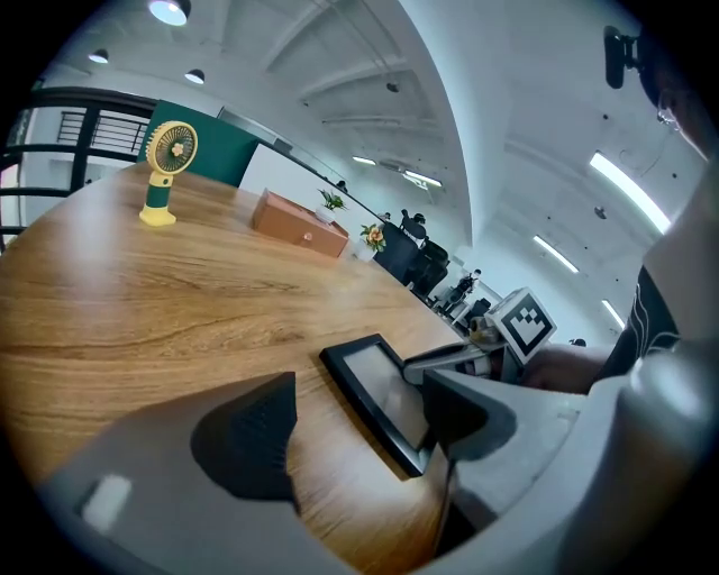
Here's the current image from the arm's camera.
How far away from the viewer does the spot at pixel 443,300 sit?
A) 272.3 cm
B) 168.6 cm
C) 439.7 cm
-> C
Say which is nearer to the lens: the spot at pixel 398,194 or the spot at pixel 305,238.
A) the spot at pixel 398,194
B) the spot at pixel 305,238
-> B
What's the distance to the spot at pixel 387,135 from the camera position?
A) 345.2 cm
B) 643.8 cm
-> A
Report the depth value at the spot at pixel 312,208.
A) 83.7 cm
B) 170.0 cm
C) 119.3 cm
-> A
How far away does the spot at pixel 211,345 sit from the point where this was shot?
A) 5.6 cm
B) 11.1 cm
C) 22.0 cm
-> B
